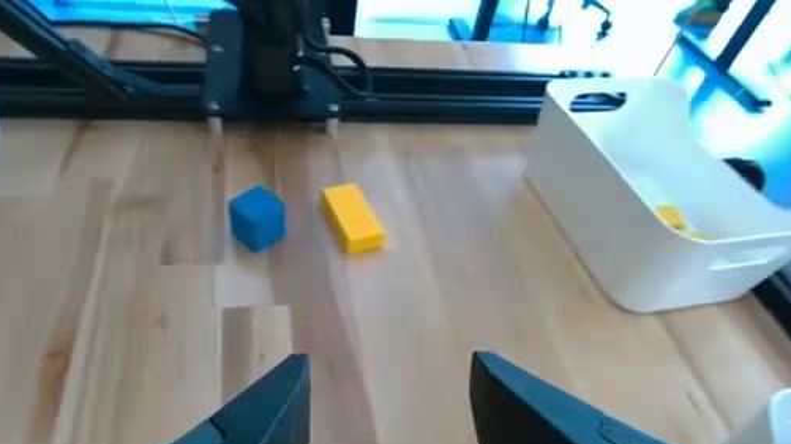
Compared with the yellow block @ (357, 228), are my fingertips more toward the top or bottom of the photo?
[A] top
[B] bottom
B
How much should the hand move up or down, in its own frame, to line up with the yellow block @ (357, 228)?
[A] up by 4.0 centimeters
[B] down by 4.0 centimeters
B
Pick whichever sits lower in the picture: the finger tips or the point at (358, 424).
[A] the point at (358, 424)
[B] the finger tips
A
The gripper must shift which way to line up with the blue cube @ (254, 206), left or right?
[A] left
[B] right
A
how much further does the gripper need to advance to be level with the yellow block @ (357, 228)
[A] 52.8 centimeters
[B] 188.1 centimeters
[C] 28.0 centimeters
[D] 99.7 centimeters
C
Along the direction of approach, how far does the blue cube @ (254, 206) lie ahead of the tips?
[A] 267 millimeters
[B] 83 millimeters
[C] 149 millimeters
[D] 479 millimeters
A
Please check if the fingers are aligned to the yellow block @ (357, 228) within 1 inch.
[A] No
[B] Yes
A
